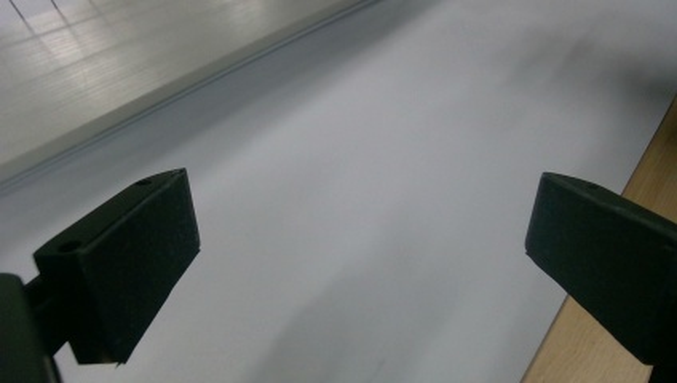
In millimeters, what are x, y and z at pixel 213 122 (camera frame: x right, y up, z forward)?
(-81, 45, 225)

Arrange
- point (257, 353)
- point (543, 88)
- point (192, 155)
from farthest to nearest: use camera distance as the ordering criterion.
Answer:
point (543, 88)
point (192, 155)
point (257, 353)

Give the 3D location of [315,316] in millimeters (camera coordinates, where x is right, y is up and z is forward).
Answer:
(-9, -55, 150)

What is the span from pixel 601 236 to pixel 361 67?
0.752ft

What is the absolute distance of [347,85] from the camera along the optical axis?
254 mm

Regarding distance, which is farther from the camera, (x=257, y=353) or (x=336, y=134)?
(x=336, y=134)

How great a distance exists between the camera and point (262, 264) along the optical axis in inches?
6.49

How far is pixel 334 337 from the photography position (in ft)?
0.477

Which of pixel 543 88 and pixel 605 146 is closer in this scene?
pixel 605 146

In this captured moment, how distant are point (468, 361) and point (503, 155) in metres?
0.128

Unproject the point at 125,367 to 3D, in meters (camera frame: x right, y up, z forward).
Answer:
(-0.084, -0.070, 0.136)

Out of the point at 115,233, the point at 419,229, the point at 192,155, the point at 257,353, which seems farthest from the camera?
the point at 192,155

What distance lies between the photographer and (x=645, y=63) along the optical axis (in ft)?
0.936

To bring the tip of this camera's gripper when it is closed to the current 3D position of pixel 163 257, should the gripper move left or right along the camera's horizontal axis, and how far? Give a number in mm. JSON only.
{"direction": "left", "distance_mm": 48}

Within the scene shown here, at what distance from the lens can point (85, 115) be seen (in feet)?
0.670

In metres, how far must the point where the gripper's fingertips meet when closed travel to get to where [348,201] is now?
0.077

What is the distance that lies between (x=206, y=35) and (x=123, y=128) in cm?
9.6

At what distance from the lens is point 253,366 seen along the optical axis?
13.7cm

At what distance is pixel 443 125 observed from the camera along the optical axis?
230 millimetres

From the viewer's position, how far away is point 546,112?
0.242 meters

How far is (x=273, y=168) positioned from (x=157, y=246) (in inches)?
5.24

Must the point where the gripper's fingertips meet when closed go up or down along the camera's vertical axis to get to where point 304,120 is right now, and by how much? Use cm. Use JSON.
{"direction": "up", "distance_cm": 5.3}

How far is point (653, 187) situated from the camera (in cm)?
20.3

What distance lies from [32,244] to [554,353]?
0.252 metres

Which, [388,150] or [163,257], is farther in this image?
[388,150]

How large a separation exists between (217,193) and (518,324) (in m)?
0.161

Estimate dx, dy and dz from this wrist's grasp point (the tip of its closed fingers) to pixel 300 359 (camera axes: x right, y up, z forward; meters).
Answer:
(-0.025, -0.062, 0.027)
